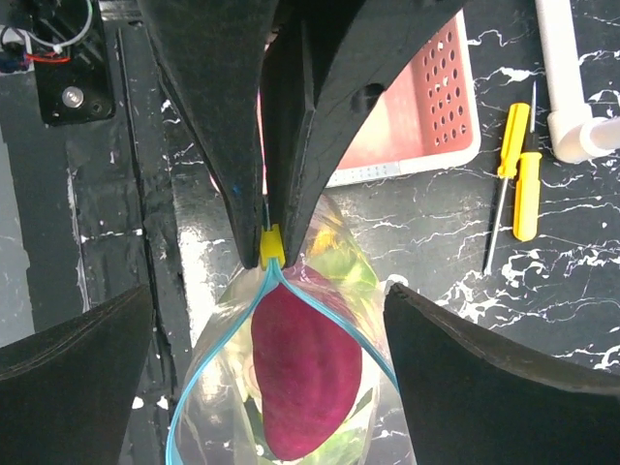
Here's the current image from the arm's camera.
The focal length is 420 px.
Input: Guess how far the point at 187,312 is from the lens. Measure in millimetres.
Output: The point at 187,312 sits about 400 millimetres away.
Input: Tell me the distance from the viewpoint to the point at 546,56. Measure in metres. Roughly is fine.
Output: Looks like 0.41 metres.
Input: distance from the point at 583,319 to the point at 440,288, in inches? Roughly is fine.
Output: About 6 inches.
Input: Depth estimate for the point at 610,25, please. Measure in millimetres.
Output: I'd say 429 millimetres.
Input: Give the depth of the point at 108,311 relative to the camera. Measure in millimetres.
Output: 107 millimetres or so.
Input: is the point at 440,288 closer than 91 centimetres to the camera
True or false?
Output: True.
